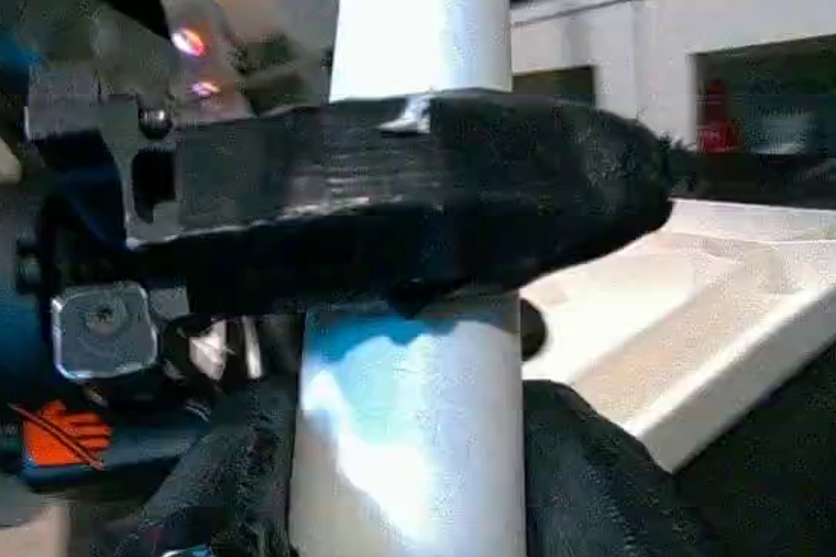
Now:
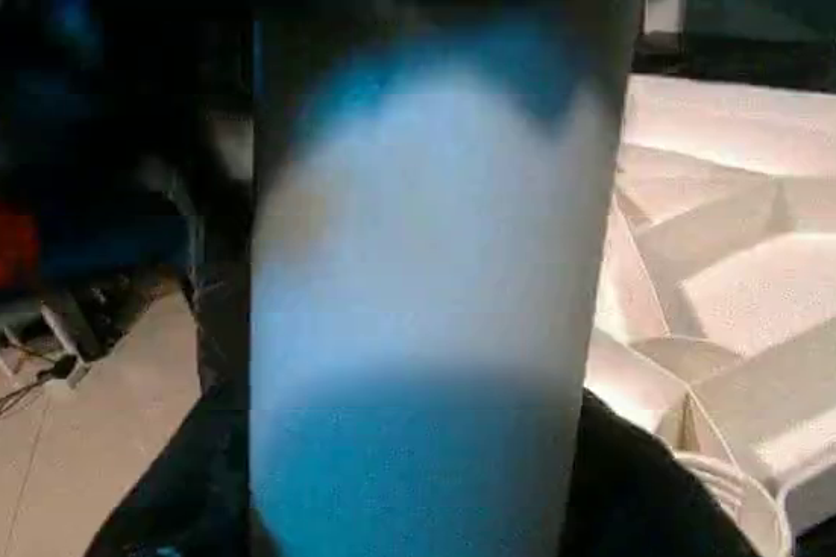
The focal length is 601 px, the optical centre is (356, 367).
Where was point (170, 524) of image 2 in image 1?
on the gripper
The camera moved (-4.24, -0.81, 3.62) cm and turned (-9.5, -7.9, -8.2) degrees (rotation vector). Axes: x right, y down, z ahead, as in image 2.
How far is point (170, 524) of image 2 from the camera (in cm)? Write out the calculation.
In image 1: it moves with the camera, so can't triangulate
Depth: about 6.7 cm
